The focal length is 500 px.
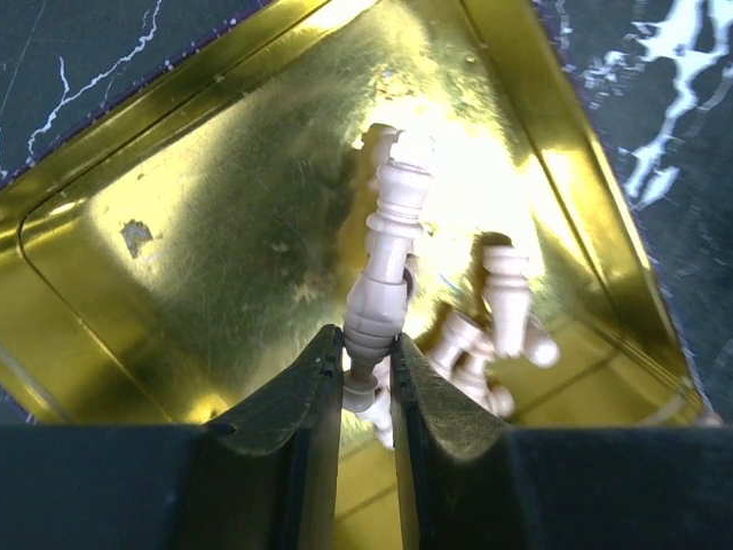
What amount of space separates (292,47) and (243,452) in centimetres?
14.6

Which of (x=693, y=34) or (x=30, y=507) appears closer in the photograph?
(x=30, y=507)

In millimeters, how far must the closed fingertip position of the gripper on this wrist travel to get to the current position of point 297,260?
46

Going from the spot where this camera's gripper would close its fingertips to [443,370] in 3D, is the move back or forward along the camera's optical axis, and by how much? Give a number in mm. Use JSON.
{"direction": "forward", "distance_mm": 31}

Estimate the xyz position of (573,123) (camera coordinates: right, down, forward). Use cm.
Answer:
(5.7, -4.2, 13.5)

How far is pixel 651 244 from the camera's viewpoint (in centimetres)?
19.4

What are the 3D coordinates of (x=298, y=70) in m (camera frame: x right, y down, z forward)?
(-0.022, -0.066, 0.161)

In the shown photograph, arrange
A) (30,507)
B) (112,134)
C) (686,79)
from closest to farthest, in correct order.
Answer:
(30,507) < (112,134) < (686,79)

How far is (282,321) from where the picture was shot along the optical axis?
18.5 centimetres

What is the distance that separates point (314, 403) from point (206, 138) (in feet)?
0.366

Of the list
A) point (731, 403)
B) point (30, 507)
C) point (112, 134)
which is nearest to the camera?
point (30, 507)

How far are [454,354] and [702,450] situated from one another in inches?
5.84

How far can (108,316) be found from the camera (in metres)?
0.179

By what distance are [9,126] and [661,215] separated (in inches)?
9.27

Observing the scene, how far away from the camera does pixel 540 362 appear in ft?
0.548

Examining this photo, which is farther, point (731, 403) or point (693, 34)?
point (731, 403)

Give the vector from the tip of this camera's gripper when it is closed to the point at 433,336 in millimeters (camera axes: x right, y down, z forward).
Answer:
(26, 4, 40)

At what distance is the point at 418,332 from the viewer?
0.619 feet

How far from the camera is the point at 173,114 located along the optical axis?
160 millimetres

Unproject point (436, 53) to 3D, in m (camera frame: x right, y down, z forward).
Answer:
(0.023, -0.073, 0.162)

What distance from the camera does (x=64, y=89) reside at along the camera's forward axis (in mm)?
161

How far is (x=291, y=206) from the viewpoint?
17.3cm

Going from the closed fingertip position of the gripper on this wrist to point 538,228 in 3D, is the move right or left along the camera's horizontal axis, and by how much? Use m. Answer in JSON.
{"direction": "right", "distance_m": 0.064}

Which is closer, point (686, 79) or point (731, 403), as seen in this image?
point (686, 79)

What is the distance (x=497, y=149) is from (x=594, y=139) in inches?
1.82

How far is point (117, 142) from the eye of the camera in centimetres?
16.0

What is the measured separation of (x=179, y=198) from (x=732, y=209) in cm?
21.0
